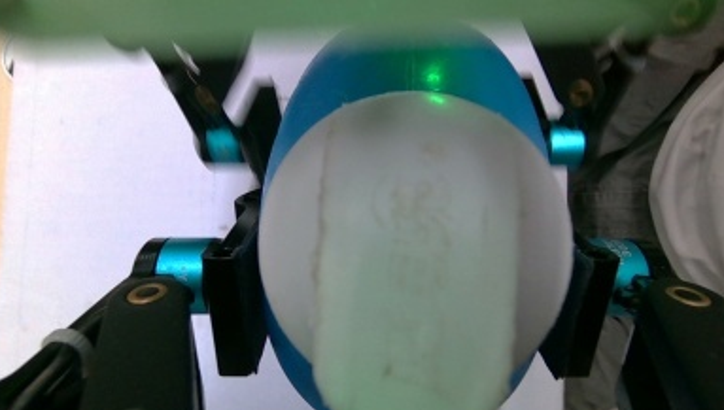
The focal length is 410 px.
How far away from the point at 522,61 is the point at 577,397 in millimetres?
297

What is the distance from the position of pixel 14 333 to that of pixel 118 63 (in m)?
0.263

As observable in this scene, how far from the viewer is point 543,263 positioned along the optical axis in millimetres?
67

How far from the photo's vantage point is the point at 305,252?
6.6 cm

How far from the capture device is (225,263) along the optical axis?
0.079 metres

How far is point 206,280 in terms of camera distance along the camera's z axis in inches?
3.11

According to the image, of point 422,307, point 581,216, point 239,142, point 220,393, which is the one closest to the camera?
point 422,307

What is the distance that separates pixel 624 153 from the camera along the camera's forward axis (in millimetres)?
397

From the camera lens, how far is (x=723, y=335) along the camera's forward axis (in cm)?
6.2

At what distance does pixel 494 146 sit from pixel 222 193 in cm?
32.7

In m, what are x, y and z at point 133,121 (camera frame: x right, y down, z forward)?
(-0.207, -0.075, 0.367)

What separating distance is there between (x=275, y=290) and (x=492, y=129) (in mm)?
44

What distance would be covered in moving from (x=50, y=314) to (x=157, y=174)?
0.159 m

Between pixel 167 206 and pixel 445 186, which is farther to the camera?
pixel 167 206

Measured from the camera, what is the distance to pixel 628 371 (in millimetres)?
74

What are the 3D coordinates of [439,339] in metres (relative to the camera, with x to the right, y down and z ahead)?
(0.011, 0.018, 0.056)

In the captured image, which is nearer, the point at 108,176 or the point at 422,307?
the point at 422,307

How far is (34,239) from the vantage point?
1.197ft

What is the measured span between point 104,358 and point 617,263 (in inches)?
3.45

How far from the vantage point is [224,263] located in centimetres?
7.9

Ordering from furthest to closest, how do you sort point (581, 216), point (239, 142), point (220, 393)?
1. point (581, 216)
2. point (220, 393)
3. point (239, 142)

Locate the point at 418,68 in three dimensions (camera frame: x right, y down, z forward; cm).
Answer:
(1.1, -2.6, 7.8)
